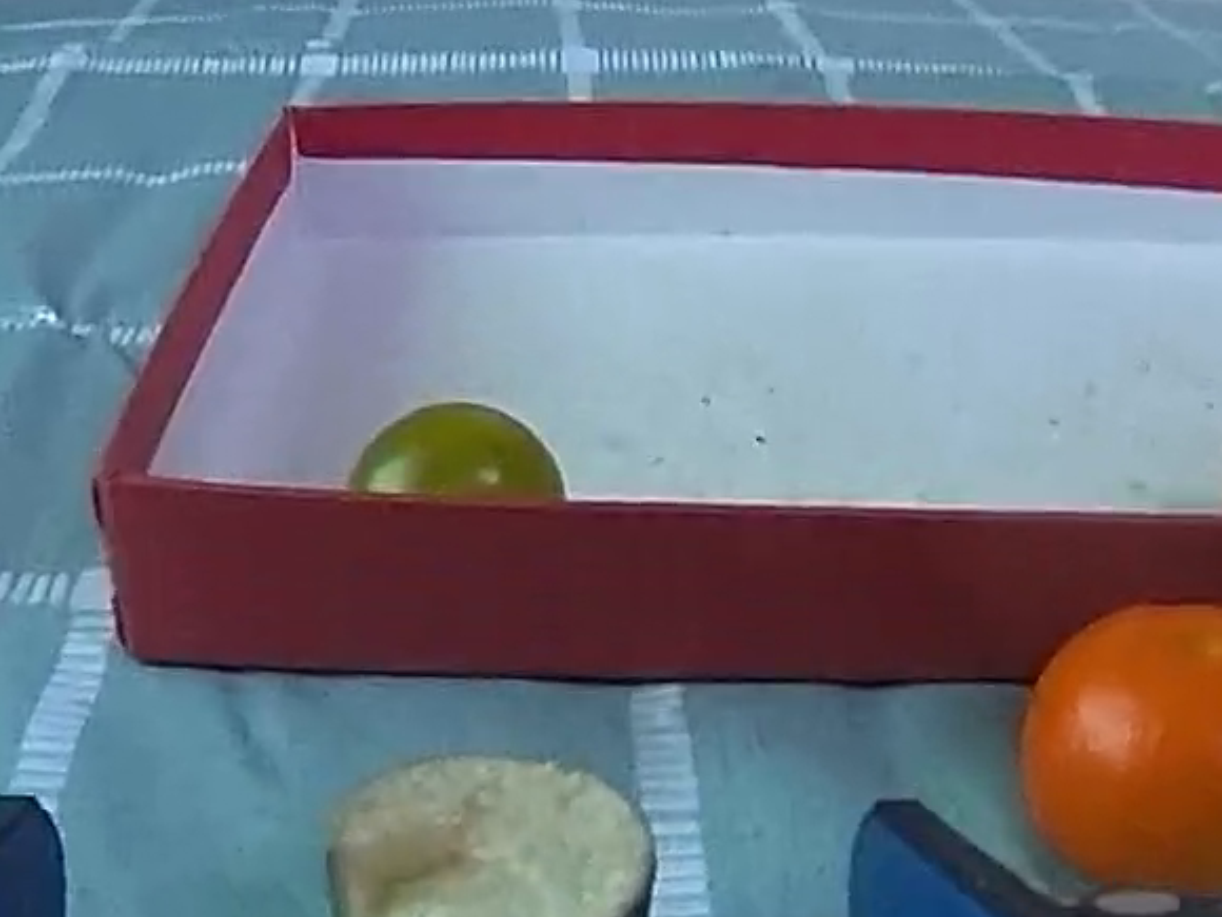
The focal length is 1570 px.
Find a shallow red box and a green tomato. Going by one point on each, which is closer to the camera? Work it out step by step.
Shallow red box: at (885, 395), depth ~ 31.1 cm
Green tomato: at (454, 443), depth ~ 23.7 cm
Compare the depths: 23.7 < 31.1
Answer: green tomato
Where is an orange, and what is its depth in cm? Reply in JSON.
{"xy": [1178, 738], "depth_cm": 18.0}
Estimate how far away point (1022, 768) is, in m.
0.195
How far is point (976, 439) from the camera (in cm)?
29.5
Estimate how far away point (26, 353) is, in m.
0.336
